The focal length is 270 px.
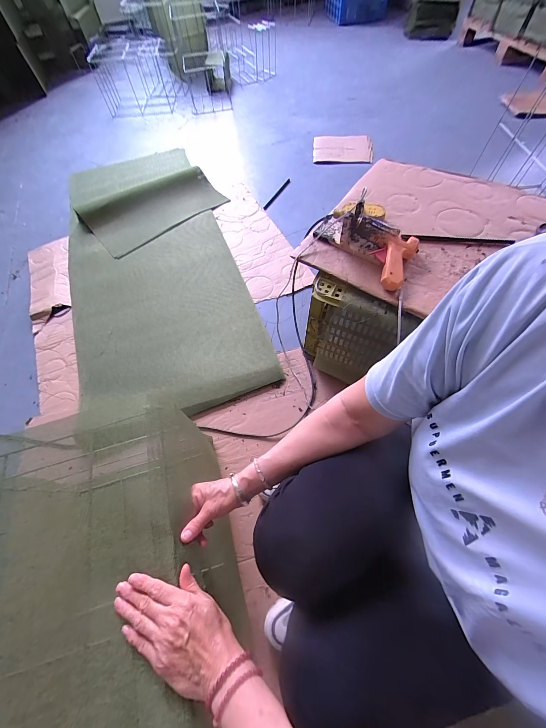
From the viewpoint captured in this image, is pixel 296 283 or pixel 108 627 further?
pixel 296 283

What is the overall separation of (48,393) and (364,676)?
1.11 metres

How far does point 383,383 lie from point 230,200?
4.535 feet

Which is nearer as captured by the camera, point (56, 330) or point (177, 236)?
point (56, 330)

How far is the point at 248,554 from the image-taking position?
27.59 inches

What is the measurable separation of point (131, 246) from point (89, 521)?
117.2 cm

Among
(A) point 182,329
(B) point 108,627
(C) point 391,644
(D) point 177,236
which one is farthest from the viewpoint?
(D) point 177,236

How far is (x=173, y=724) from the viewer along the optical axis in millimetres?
302

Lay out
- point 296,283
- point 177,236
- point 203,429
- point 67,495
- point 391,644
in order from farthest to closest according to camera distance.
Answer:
1. point 177,236
2. point 296,283
3. point 203,429
4. point 67,495
5. point 391,644

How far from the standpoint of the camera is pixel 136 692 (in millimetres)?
315

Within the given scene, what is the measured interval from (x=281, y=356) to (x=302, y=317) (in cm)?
19.0

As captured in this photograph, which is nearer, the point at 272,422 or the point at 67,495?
the point at 67,495

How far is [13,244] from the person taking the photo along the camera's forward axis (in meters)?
1.30

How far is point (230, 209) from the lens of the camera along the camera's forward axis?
4.410ft

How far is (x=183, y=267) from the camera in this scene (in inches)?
45.58

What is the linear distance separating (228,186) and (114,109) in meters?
1.26

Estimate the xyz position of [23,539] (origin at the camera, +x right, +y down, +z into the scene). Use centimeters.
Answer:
(-35.7, 25.2, 39.0)

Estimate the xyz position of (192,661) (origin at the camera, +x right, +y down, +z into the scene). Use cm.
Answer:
(-9.2, 34.1, 31.2)

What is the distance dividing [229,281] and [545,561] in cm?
109.8

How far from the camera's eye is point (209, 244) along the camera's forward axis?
1.23 m

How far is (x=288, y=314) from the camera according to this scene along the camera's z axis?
99.7 centimetres

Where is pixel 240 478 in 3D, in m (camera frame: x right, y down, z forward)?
(-0.052, 0.182, 0.431)

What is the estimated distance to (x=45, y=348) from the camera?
3.338 ft
